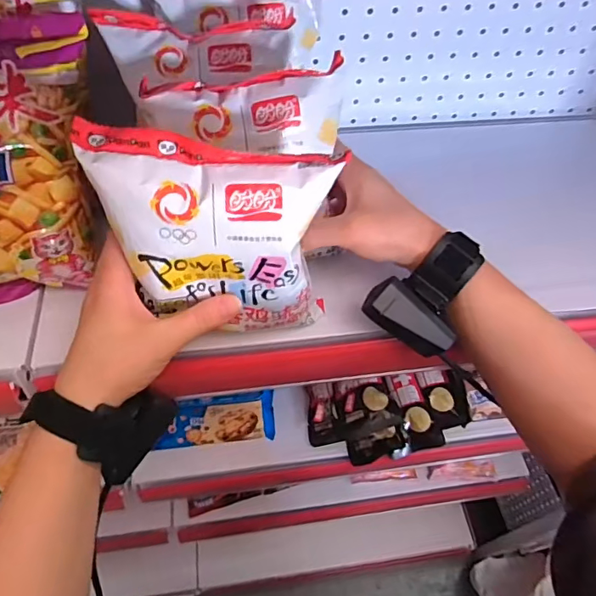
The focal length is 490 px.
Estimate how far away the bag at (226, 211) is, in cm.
32.5
